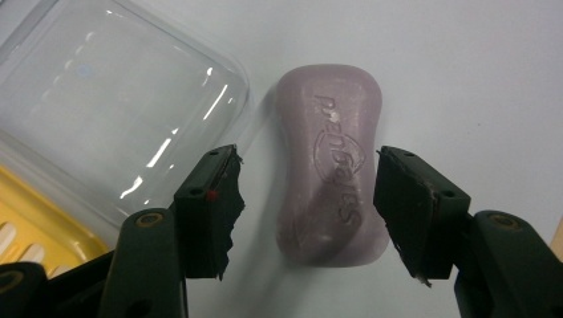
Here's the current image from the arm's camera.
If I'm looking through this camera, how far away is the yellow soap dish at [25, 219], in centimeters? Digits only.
13.2
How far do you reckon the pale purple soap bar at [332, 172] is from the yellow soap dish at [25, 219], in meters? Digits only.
0.141
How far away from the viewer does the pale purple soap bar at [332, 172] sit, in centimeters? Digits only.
11.9
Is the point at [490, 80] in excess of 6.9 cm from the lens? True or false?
true
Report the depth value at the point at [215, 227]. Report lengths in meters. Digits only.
0.075
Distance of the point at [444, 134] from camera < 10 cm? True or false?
false
